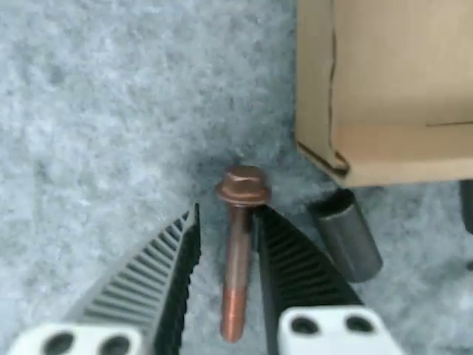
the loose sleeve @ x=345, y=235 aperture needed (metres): 0.017
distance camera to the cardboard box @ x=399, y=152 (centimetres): 10.2
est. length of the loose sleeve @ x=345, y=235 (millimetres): 35
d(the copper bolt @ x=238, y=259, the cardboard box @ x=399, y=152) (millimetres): 66
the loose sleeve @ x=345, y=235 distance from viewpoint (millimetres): 123
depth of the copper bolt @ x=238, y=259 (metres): 0.126
